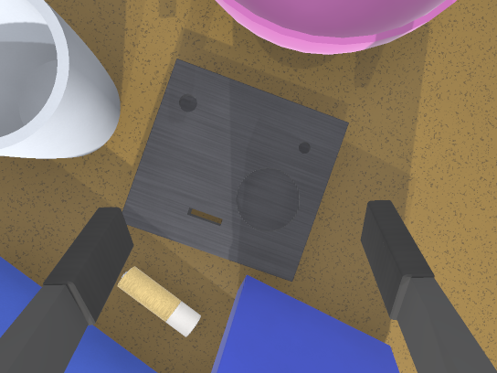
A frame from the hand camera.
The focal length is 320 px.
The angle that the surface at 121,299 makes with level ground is 0 deg.
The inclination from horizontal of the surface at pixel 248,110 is 0 deg.
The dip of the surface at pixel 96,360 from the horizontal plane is 90 deg.
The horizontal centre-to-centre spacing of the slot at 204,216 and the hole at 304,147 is 7.1cm.
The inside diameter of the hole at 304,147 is 0.7cm.
